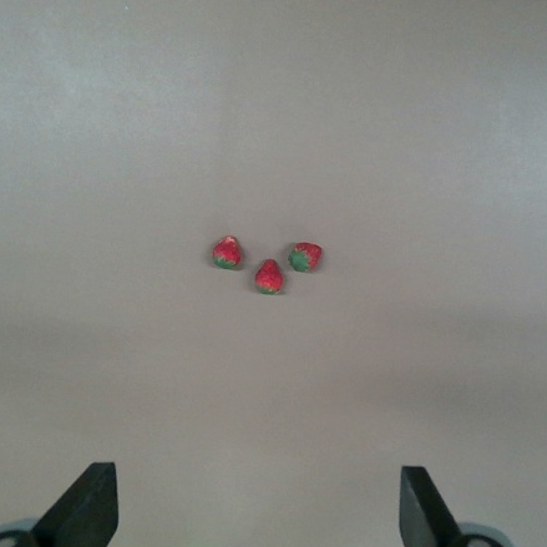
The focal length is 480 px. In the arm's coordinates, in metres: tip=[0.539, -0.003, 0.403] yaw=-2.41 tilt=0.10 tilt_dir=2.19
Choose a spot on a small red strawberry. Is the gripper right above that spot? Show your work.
Small red strawberry: at (268, 277)
Where the gripper would land: (285, 276)
Error right in the picture ≈ -0.019 m
Error up in the picture ≈ 0.003 m
Picture right, in the arm's axes = (cos(yaw), sin(yaw)) = (cos(-2.41), sin(-2.41)) = (-0.744, -0.668)
Picture up, in the arm's axes = (-sin(yaw), cos(yaw)) = (0.668, -0.744)
Move = error right × picture right + error up × picture up = -0.019 × (-0.744, -0.668) + 0.003 × (0.668, -0.744) = (0.016, 0.010) m
Goal = tip + move = (0.539, -0.003) + (0.016, 0.010) = (0.555, 0.007) m
Length of the move = √(0.016² + 0.010²) = 0.019 m
Lined up (within 0.02 m)? 0.019 < 0.02, so yes
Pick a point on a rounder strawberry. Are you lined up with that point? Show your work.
Rounder strawberry: at (304, 256)
Where the gripper would land: (285, 276)
Error right in the picture ≈ 0.021 m
Error up in the picture ≈ 0.027 m
Picture right, in the arm's axes = (cos(yaw), sin(yaw)) = (cos(-2.41), sin(-2.41)) = (-0.744, -0.668)
Picture up, in the arm's axes = (-sin(yaw), cos(yaw)) = (0.668, -0.744)
Move = error right × picture right + error up × picture up = 0.021 × (-0.744, -0.668) + 0.027 × (0.668, -0.744) = (0.002, -0.034) m
Goal = tip + move = (0.539, -0.003) + (0.002, -0.034) = (0.541, -0.037) m
Length of the move = √(0.002² + (-0.034)²) = 0.034 m
Lined up (within 0.02 m)? 0.034 ≥ 0.02, so no
